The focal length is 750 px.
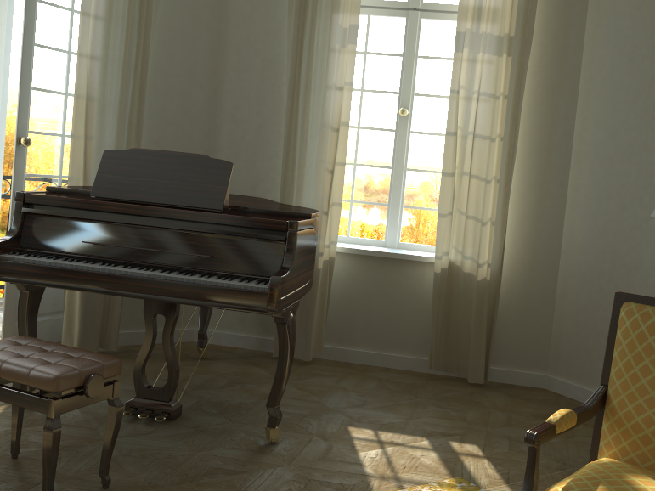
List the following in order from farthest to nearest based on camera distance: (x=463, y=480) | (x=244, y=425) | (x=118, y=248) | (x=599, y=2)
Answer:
(x=599, y=2) > (x=244, y=425) > (x=118, y=248) > (x=463, y=480)

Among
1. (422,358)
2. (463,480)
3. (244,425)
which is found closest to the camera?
(463,480)

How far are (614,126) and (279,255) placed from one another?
263cm

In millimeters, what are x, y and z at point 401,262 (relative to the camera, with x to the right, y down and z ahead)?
(547, 122, 5554)

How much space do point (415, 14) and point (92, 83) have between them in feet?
7.91

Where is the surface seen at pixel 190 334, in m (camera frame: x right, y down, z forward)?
(-1.05, 0.68, 5.90)

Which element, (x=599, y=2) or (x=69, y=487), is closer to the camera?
(x=69, y=487)

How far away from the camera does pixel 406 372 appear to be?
5.53m

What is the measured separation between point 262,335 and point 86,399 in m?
2.79

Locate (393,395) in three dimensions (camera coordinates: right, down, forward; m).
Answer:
(0.43, 0.97, 4.93)

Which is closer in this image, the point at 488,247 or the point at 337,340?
the point at 488,247

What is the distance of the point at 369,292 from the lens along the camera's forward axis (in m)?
5.62

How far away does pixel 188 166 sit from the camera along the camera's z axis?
393 centimetres

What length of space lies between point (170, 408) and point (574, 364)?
9.11ft

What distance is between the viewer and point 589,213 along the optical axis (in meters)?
5.11

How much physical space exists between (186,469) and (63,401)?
79 cm

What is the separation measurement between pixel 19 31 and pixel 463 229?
9115mm

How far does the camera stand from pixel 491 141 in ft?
16.9

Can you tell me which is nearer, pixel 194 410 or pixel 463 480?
pixel 463 480

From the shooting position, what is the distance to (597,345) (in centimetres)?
505

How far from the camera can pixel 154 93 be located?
5.50 meters

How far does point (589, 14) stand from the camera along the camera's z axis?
16.8ft

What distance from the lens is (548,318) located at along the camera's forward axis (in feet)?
17.6
